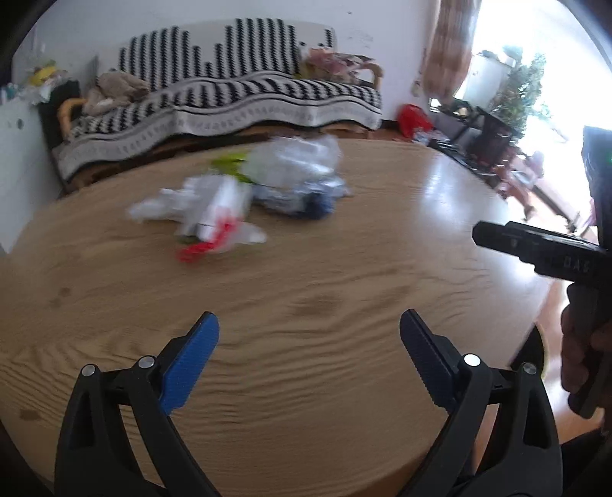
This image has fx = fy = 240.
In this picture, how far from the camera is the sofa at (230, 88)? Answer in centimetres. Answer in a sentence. Measured from the camera, the sofa at (230, 88) is 82.1 cm away.
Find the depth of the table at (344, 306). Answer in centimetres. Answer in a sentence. From the viewpoint of this photo, the table at (344, 306) is 21.8 cm away.
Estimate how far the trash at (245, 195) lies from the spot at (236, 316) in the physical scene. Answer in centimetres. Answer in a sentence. The vector from the spot at (236, 316) to the trash at (245, 195) has a length of 15.4 cm.
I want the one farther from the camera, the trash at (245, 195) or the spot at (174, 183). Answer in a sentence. Given the trash at (245, 195) and the spot at (174, 183), the farther one from the lens is the spot at (174, 183).
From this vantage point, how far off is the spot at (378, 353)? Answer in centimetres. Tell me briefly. The spot at (378, 353) sits 18.7 cm from the camera.
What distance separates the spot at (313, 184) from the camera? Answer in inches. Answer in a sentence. Along the camera's viewing axis, the spot at (313, 184) is 12.4 in out.
